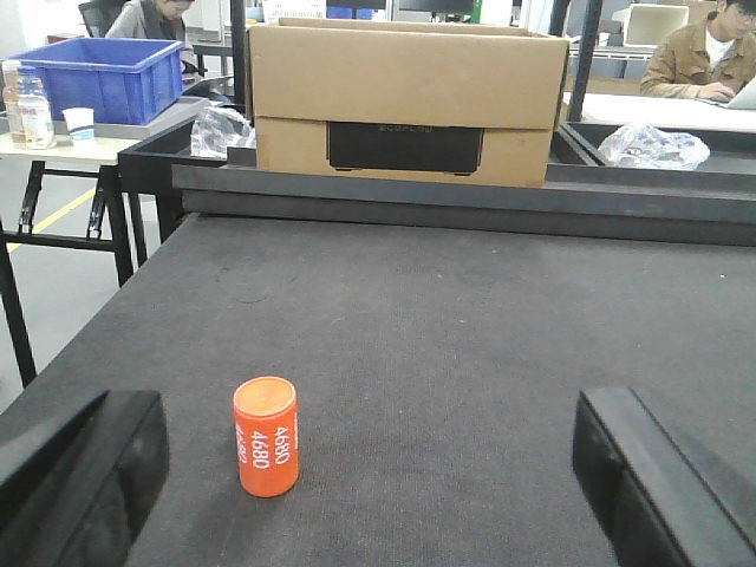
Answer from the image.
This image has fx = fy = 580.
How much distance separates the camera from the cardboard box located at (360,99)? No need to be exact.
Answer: I'd estimate 35 inches.
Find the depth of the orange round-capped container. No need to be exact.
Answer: I'd estimate 17 inches.
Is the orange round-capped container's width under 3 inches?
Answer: yes
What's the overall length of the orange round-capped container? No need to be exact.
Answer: Maybe 4 inches.
